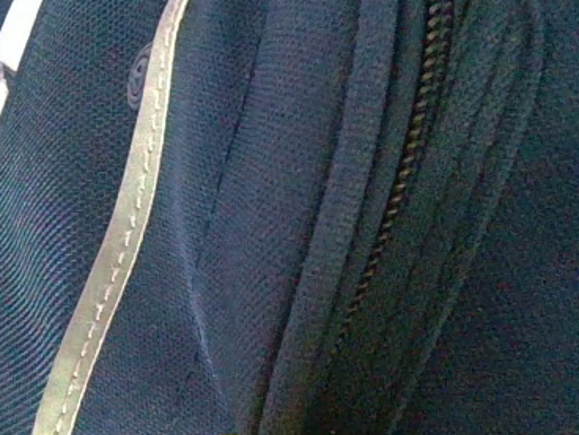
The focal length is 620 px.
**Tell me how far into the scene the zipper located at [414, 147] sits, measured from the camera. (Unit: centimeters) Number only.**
8.1

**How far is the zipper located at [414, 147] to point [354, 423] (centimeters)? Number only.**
4.0

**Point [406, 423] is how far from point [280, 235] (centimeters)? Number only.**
3.5

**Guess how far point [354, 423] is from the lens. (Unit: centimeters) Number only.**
8.9

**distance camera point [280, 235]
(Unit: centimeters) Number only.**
8.2

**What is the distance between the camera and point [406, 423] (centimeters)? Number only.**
9.2

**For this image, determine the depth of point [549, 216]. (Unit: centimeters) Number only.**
9.3

